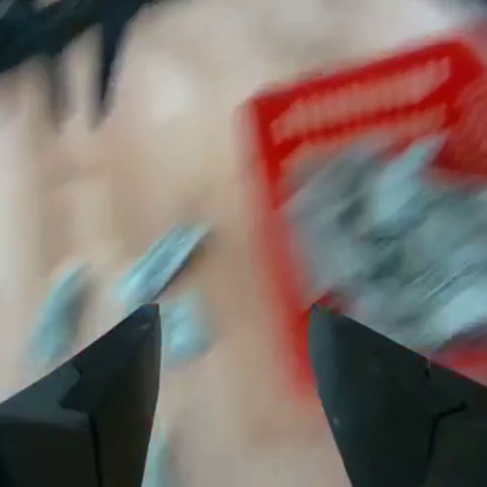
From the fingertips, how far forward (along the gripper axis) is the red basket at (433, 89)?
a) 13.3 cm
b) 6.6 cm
a)
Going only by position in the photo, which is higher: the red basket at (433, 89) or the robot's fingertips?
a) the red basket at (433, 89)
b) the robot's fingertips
a)
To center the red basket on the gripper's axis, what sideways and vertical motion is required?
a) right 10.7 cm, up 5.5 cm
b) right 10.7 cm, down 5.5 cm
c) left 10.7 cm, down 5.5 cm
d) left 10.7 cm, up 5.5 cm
a)
